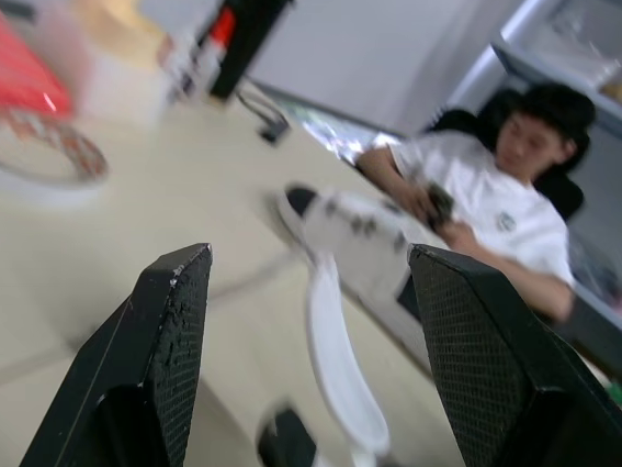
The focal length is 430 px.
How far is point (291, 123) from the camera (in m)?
0.716
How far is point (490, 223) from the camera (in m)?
1.106
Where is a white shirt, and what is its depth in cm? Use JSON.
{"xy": [513, 220], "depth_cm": 111.0}
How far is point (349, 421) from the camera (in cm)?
16.1
